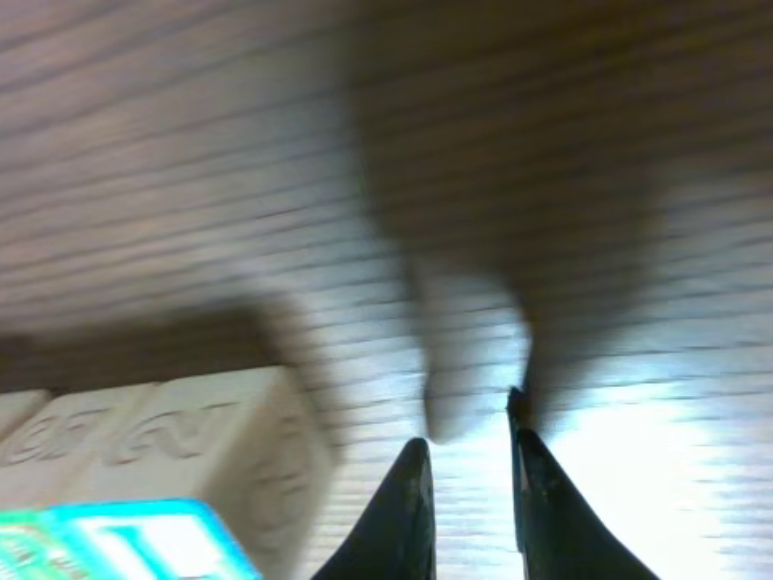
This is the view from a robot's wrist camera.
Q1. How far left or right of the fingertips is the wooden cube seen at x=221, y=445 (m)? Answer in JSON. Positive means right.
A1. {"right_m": -0.037}

